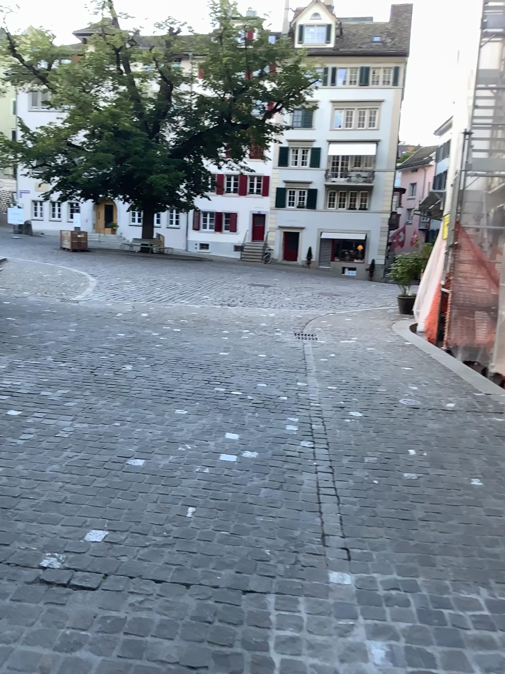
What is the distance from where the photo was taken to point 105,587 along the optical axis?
2.11m

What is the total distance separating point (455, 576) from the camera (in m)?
2.35

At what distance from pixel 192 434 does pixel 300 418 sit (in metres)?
0.95

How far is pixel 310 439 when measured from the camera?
3.95 metres

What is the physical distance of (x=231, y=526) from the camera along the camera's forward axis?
2658 millimetres

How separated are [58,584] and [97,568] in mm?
163

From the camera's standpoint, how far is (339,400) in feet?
16.2

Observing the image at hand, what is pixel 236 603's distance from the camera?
210 cm

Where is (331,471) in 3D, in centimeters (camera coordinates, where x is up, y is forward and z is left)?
(-87, 342, -49)

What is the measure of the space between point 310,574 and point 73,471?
149cm

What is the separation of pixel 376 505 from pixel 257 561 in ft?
2.88

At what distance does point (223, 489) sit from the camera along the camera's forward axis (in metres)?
3.06

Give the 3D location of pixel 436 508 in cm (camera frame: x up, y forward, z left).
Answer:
(-95, 297, -99)

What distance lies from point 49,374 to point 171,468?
2.21m

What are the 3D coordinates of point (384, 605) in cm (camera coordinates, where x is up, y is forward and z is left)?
(-106, 215, -51)

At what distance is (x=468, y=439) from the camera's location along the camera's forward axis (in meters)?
4.06

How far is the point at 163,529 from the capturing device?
257 centimetres
